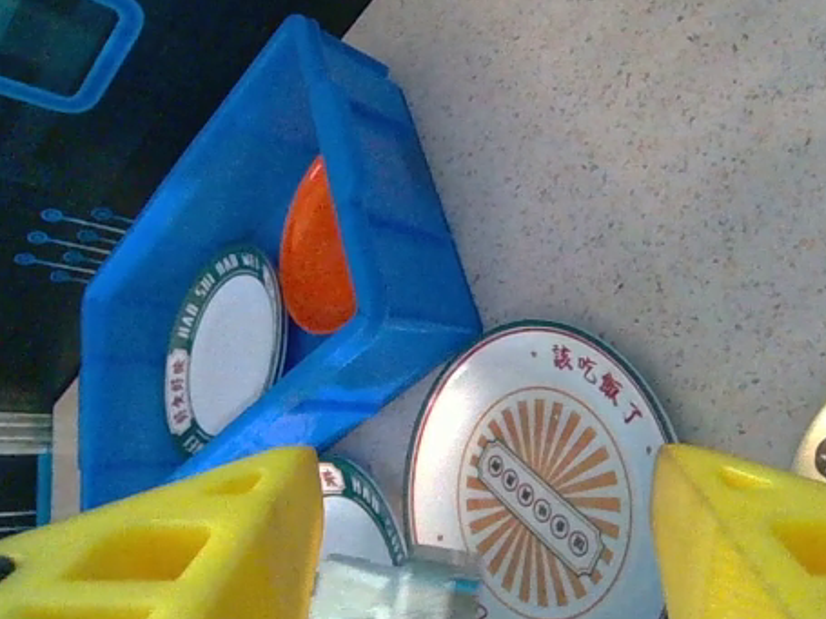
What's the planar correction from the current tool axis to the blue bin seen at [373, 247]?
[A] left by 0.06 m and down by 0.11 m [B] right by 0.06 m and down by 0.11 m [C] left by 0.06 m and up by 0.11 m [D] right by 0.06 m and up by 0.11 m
[A] left by 0.06 m and down by 0.11 m
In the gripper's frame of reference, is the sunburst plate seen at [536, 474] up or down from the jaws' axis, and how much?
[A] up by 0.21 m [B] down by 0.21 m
[B] down by 0.21 m
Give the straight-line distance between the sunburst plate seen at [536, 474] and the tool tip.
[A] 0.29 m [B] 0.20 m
[A] 0.29 m
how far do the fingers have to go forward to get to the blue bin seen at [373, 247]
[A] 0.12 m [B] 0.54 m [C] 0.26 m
[C] 0.26 m
